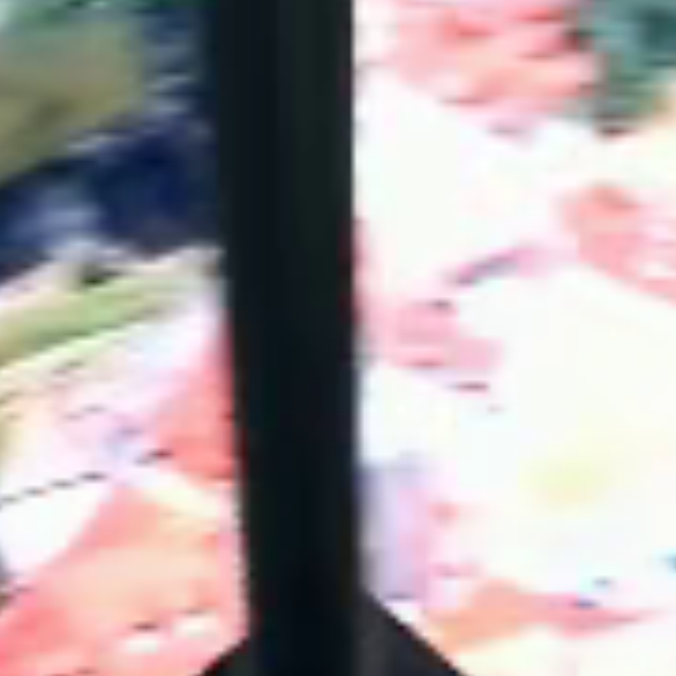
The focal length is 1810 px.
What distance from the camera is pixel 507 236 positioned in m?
0.390

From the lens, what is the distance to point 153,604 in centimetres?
40.4

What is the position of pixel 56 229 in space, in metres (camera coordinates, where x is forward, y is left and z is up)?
(0.406, 0.063, 0.025)

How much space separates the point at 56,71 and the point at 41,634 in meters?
0.128

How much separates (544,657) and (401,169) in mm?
111

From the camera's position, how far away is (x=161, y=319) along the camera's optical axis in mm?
403

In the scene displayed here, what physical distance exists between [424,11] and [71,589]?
0.496 ft

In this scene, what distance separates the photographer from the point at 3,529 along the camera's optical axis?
0.411 m

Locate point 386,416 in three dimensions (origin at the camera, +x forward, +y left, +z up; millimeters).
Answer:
(396, -11, -17)

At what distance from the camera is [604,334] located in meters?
0.387

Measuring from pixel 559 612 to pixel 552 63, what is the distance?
0.387 ft

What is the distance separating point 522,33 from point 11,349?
5.26 inches

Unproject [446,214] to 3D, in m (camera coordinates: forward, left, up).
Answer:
(0.392, -0.023, 0.027)

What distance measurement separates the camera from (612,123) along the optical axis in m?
0.386

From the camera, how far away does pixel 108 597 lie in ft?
1.333

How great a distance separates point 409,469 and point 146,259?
0.075 m

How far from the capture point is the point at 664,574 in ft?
1.272

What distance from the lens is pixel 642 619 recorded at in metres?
0.389
